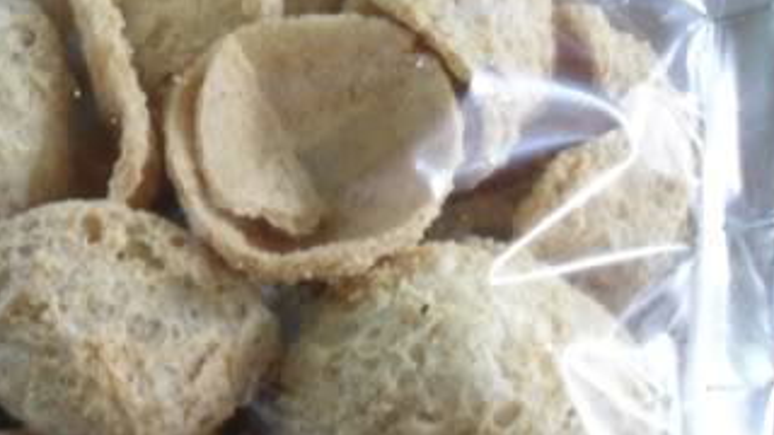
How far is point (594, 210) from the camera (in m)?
0.371
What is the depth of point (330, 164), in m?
0.296
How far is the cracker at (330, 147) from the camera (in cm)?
31.1
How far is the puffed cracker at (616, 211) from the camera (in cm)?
38.4
